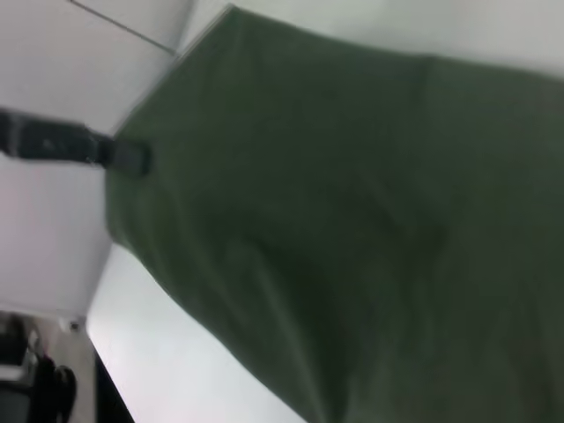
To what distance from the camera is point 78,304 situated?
31.54 inches

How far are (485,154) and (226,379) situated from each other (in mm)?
273

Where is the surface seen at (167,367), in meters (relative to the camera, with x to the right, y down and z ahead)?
(-0.117, 0.152, 0.525)

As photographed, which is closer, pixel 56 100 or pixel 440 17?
pixel 440 17

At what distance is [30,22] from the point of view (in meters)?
0.68

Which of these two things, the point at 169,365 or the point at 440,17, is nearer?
the point at 440,17

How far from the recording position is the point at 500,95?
0.957 ft

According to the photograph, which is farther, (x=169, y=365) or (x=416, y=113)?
(x=169, y=365)

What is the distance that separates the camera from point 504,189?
0.892 ft

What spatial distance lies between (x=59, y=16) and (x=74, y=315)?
1.381ft

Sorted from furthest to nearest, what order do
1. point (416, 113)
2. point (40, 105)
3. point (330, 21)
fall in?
1. point (40, 105)
2. point (330, 21)
3. point (416, 113)

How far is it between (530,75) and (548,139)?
4.2 centimetres

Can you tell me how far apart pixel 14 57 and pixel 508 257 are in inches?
25.83

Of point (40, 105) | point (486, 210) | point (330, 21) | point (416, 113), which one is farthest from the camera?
point (40, 105)

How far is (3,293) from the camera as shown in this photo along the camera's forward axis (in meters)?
0.75

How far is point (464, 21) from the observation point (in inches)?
13.13

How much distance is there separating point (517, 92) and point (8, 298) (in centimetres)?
71.7

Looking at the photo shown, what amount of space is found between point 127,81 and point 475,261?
627mm

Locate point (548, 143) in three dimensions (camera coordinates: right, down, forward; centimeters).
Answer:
(12.6, -3.4, 26.1)

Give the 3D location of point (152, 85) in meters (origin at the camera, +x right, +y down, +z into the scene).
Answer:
(-0.198, -0.187, 0.785)

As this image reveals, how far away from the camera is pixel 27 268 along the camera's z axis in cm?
75.7

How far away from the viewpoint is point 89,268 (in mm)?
796

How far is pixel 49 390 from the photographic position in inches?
76.92
